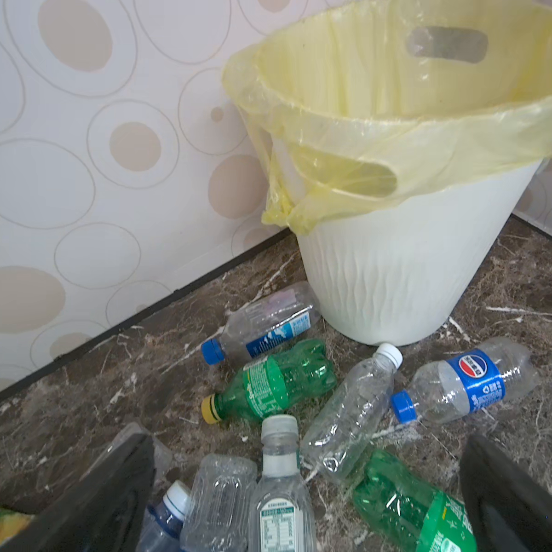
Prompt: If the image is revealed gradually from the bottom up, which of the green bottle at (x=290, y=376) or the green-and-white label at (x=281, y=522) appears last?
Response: the green bottle

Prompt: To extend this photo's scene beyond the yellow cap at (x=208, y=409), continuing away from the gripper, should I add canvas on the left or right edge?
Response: left

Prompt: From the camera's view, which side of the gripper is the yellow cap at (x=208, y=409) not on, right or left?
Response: right

